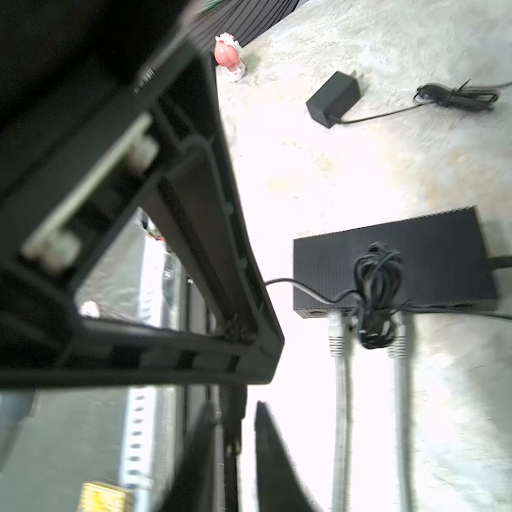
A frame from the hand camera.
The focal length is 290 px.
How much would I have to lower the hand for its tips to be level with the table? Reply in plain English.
I'd estimate 17.0cm.
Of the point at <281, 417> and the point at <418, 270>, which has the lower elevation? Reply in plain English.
The point at <281, 417> is lower.
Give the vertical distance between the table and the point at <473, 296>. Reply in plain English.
Its height is 2.7cm.
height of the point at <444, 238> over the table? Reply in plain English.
It's 2.8cm up.
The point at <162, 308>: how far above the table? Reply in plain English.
It's 0.0cm up.
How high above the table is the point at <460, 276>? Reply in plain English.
It's 2.8cm up.
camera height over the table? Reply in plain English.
The camera is at 26.1cm.
